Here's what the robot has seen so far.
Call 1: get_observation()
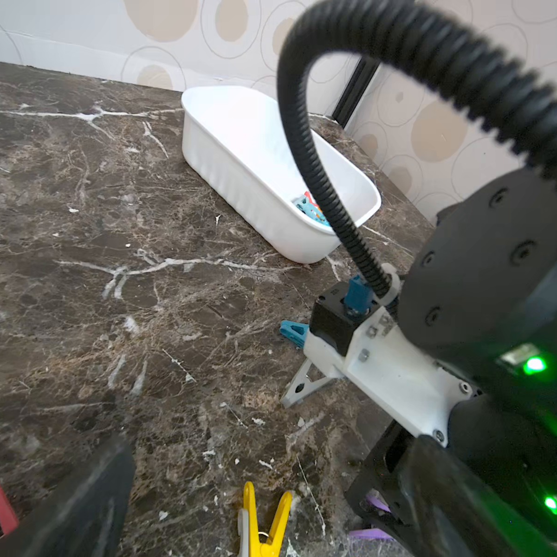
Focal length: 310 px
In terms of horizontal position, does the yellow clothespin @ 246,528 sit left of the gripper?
Yes.
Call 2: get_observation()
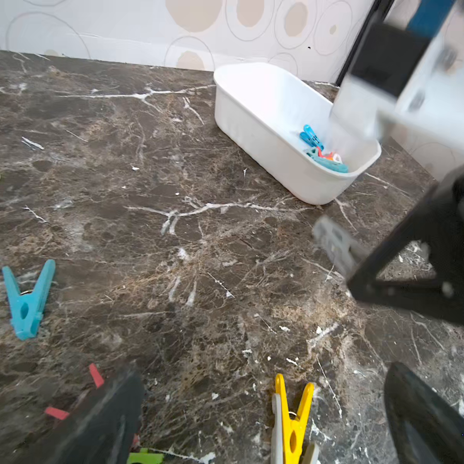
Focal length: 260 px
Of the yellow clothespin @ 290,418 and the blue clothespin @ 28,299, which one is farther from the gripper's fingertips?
blue clothespin
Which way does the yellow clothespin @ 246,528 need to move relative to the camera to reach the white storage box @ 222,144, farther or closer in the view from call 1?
farther
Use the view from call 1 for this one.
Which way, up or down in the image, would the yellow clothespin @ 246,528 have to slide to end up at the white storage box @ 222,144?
up
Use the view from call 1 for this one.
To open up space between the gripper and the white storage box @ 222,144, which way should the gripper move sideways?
right
